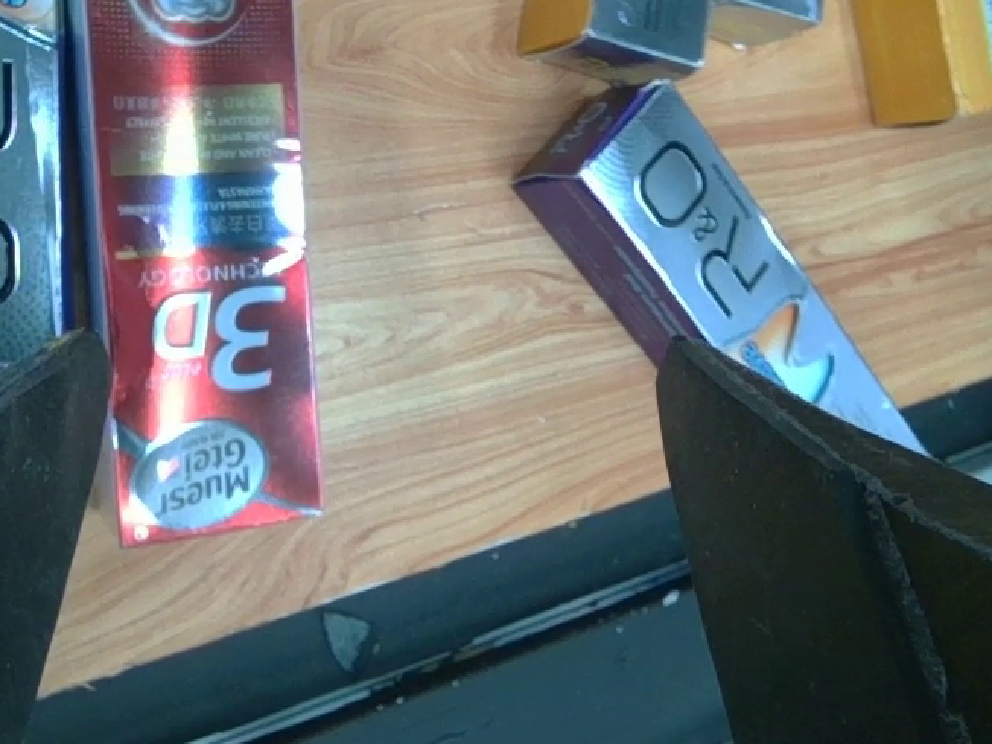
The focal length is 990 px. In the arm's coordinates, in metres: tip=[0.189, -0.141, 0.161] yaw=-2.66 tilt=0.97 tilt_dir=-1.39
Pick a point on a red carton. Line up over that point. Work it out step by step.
Red carton: pixel (212, 288)
Where the gripper would land: (204, 323)
Gap right in the image ≈ 0.002 m
Gap up in the image ≈ 0.009 m
Image right, in the arm's axes = (cos(yaw), sin(yaw)) = (cos(-2.66), sin(-2.66)) = (-0.886, -0.463)
Image up, in the arm's axes = (-sin(yaw), cos(yaw)) = (0.463, -0.886)
Move = gap right × image right + gap up × image up = 0.002 × (-0.886, -0.463) + 0.009 × (0.463, -0.886) = (0.002, -0.009) m
New position = tip + move = (0.189, -0.141) + (0.002, -0.009) = (0.191, -0.150) m
Length of the move = √(0.002² + (-0.009)²) = 0.009 m
Lined up already (within 0.02 m)? 0.009 < 0.02, so yes
